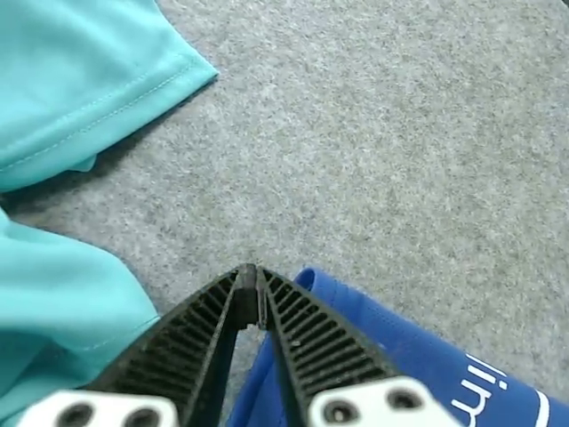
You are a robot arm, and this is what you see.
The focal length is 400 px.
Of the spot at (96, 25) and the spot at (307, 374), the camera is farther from the spot at (96, 25).
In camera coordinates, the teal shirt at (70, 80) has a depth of 14.7cm.
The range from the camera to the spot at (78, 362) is 11.7cm.
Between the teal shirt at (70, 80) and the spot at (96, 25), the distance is 2.5cm.
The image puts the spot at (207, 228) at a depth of 16.3cm.
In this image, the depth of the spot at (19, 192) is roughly 14.9cm.
